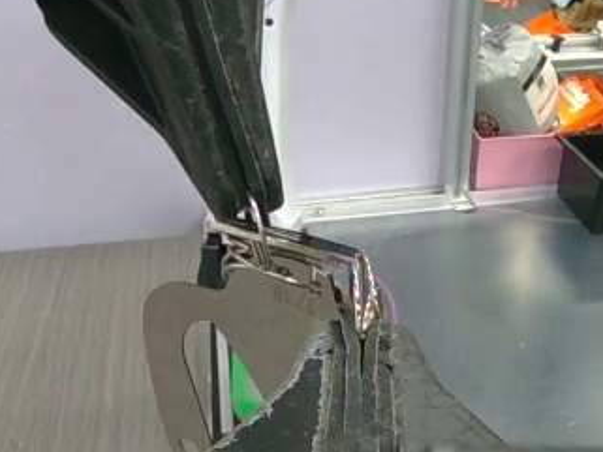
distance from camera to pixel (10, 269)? 80.0 centimetres
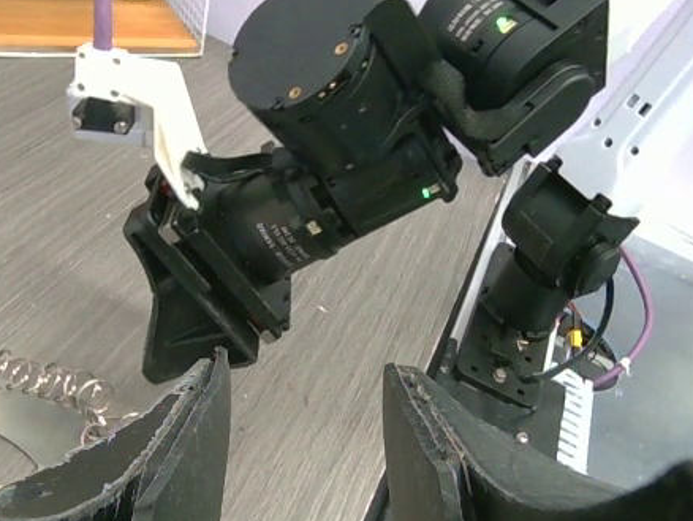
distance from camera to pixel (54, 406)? 37.1 centimetres
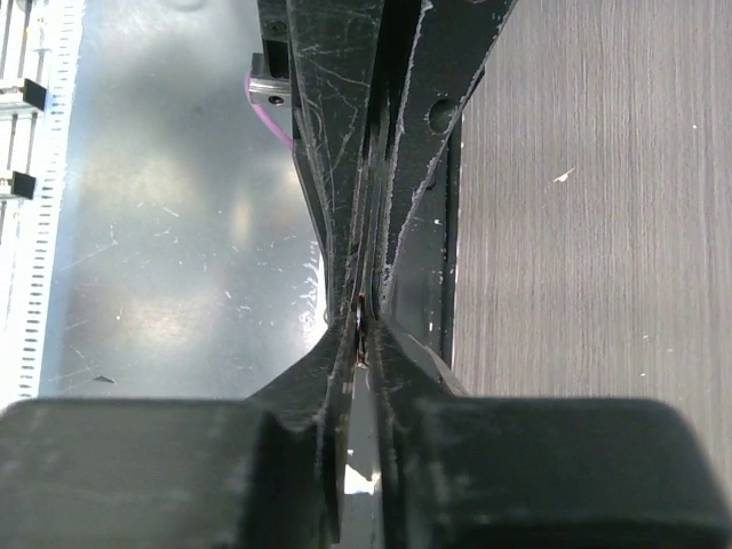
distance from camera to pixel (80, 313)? 52.0 centimetres
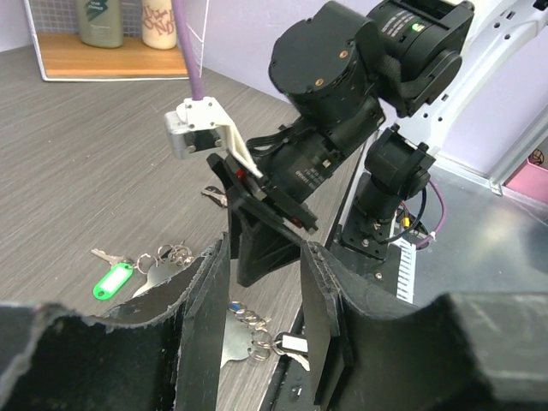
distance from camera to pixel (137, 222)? 43.2 centimetres
